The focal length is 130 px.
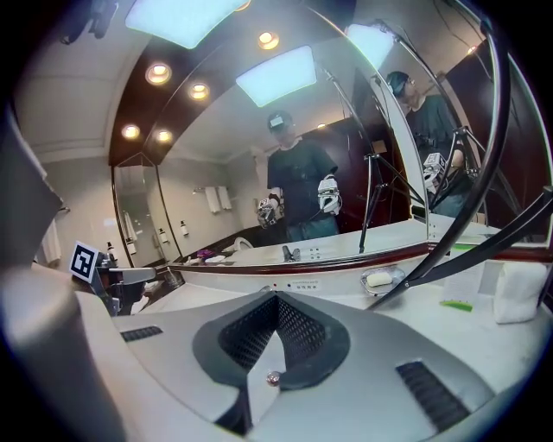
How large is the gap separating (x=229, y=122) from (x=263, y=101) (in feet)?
3.149

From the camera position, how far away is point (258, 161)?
1.964 meters

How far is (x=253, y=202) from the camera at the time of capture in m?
2.046

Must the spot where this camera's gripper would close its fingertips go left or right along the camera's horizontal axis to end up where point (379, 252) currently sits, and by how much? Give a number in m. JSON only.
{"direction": "right", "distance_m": 0.268}

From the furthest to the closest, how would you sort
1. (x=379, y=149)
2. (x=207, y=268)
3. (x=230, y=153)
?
(x=230, y=153)
(x=379, y=149)
(x=207, y=268)

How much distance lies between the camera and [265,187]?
6.677 feet

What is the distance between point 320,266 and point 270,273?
0.542 ft

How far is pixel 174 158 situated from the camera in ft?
4.309

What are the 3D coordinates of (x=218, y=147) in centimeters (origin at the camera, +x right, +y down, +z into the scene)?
(-89.7, -115.3, 172.5)

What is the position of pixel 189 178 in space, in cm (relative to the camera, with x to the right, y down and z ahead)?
(-115.9, -59.2, 149.3)

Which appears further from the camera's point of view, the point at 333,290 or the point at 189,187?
the point at 189,187

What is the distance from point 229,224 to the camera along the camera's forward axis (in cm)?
195.7

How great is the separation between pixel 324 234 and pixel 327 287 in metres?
0.610

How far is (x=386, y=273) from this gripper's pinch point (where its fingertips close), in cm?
30.0

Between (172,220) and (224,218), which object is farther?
(224,218)

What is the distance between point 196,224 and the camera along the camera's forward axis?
1.483 meters

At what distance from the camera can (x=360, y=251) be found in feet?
1.335

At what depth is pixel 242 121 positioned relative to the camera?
1368 mm

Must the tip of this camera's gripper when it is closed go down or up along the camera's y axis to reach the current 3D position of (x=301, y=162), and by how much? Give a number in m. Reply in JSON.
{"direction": "up", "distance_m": 0.466}

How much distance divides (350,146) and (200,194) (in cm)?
196.8

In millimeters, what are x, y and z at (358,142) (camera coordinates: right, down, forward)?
(937, -938, 1226)

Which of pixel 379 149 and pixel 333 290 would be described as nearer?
pixel 333 290

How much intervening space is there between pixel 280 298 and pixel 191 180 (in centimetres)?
192.0

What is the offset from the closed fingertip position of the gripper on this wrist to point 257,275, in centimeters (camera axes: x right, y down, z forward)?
(-6.1, 13.5, 33.5)

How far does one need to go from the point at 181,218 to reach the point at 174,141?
0.841 m

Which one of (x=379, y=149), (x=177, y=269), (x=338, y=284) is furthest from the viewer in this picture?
(x=379, y=149)

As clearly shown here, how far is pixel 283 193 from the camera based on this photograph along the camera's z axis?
95.9 cm
